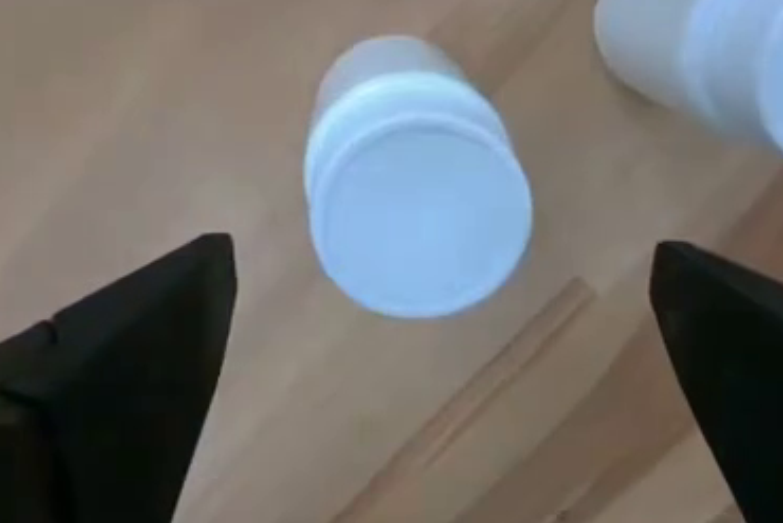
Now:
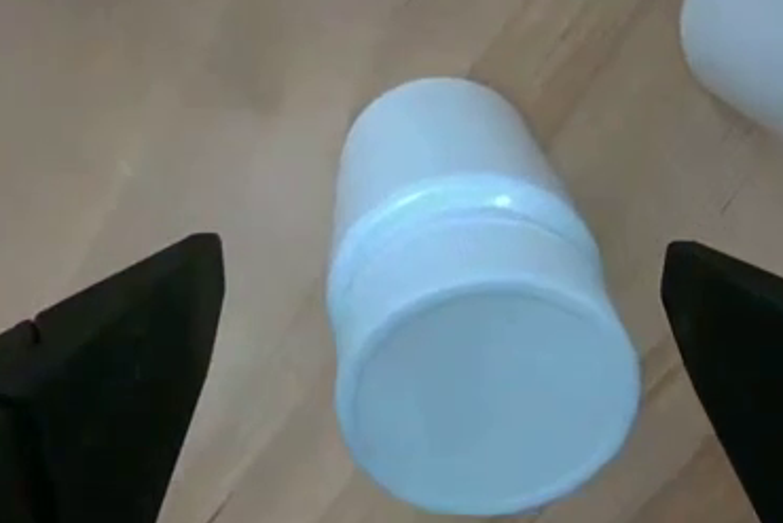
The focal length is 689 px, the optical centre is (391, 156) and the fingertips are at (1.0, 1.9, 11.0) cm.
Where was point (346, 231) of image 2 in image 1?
[319, 122]
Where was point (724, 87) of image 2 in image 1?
[621, 72]
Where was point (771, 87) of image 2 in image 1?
[648, 60]
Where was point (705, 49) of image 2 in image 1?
[610, 43]
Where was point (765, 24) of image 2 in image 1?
[647, 14]
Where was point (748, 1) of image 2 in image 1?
out of view
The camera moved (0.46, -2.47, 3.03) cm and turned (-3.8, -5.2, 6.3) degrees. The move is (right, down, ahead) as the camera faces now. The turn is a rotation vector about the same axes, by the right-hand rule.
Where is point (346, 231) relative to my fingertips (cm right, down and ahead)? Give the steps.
Same point in image 1: (319, 122)
Lens distortion: small
Corrected for the turn = (319, 122) rotated by (3.8, 5.2, -6.3) degrees = (376, 81)
Disparity in y = 81 − 231 = -150 px
Pixels from centre = 81 − 156 = -75 px
Depth = (focal length × move down − pixels from centre × move ahead) ÷ disparity = (689 × (-2.47) − (-75) × 3.03) ÷ (-150) = (-1701.83 − (-227.25)) ÷ (-150) = -1474.58 ÷ (-150) = 9.8 cm
Right of the camera = (x − centre x) × depth ÷ focal length = (346 − 391) × 9.8 ÷ 689 = -0.6 cm
Down from the camera = (y − centre y) × depth ÷ focal length = (231 − 156) × 9.8 ÷ 689 = 1.1 cm
From the fingertips = (right, down, depth) − fingertips = (-0.6, 1.1, 9.8) − (1.0, 1.9, 11.0) = (-1.6, -0.8, -1.2) cm
Is that point where the fingertips would close? maybe
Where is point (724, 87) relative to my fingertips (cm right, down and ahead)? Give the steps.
Same point in image 1: (621, 72)
Lens distortion: small
Corrected for the turn = (621, 72) rotated by (3.8, 5.2, -6.3) degrees = (682, -8)
Disparity in y = -8 − 87 = -95 px
Pixels from centre = -8 − 156 = -164 px
Depth = (focal length × move down − pixels from centre × move ahead) ÷ disparity = (689 × (-2.47) − (-164) × 3.03) ÷ (-95) = (-1701.83 − (-496.92)) ÷ (-95) = -1204.91 ÷ (-95) = 12.7 cm
Right of the camera = (x − centre x) × depth ÷ focal length = (724 − 391) × 12.7 ÷ 689 = 6.1 cm
Down from the camera = (y − centre y) × depth ÷ focal length = (87 − 156) × 12.7 ÷ 689 = -1.3 cm
From the fingertips = (right, down, depth) − fingertips = (6.1, -1.3, 12.7) − (1.0, 1.9, 11.0) = (5.1, -3.2, 1.7) cm
Is that point where the fingertips would close? no
